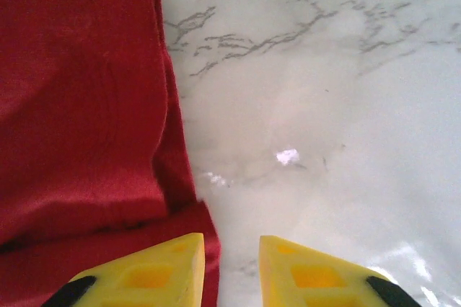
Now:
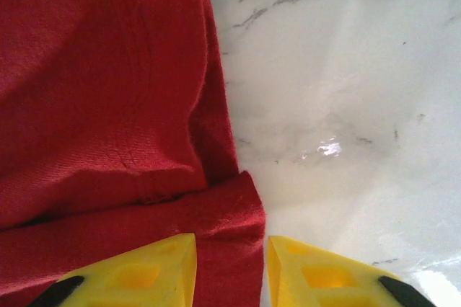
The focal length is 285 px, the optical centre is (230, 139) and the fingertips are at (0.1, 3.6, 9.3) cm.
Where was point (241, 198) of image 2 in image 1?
[198, 224]
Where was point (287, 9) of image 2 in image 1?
[234, 63]
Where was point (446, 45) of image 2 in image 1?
[358, 92]
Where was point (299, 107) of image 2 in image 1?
[245, 140]
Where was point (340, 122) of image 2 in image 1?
[279, 152]
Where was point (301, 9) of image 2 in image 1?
[246, 62]
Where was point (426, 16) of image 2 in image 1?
[342, 71]
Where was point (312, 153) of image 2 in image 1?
[258, 178]
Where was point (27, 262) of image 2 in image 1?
out of view
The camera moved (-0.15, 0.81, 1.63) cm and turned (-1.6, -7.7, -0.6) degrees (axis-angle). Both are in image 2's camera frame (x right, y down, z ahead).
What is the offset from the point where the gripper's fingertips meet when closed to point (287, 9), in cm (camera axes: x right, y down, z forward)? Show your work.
Same point in image 1: (234, 63)
Lens distortion: small
With the camera's turn undone = (234, 63) rotated by (1.6, 7.7, 0.6) degrees = (274, 54)
Disparity in y = 54 - 9 = 45 px
Pixels from centre = 54 - 139 = -85 px
Depth = (focal length * move down - pixels from centre * move ahead) / disparity = (285 * 0.81 - (-85) * 1.63) / 45 = (230.85 - (-138.55)) / 45 = 369.4 / 45 = 8.2 cm
Right of the camera = (x - centre x) * depth / focal length = (287 - 230) * 8.2 / 285 = 1.6 cm
Down from the camera = (y - centre y) * depth / focal length = (9 - 139) * 8.2 / 285 = -3.7 cm
From the fingertips = (right, down, depth) - fingertips = (1.6, -3.7, 8.2) - (0.1, 3.6, 9.3) = (1.5, -7.3, -1.1) cm
Between the fingers? no
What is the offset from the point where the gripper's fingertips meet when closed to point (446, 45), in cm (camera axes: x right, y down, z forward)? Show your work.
Same point in image 1: (358, 92)
Lens distortion: small
With the camera's turn undone = (358, 92) rotated by (1.6, 7.7, 0.6) degrees = (409, 82)
Disparity in x = 409 - 446 = -37 px
Pixels from centre = 409 - 230 = 179 px
Depth = (focal length * move right - pixels from centre * move ahead) / disparity = (285 * (-0.15) - 179 * 1.63) / (-37) = (-42.75 - 291.77) / (-37) = -334.52 / (-37) = 9.0 cm
Right of the camera = (x - centre x) * depth / focal length = (446 - 230) * 9.0 / 285 = 6.8 cm
Down from the camera = (y - centre y) * depth / focal length = (45 - 139) * 9.0 / 285 = -3.0 cm
From the fingertips = (right, down, depth) - fingertips = (6.8, -3.0, 9.0) - (0.1, 3.6, 9.3) = (6.7, -6.6, -0.3) cm
Between the fingers? no
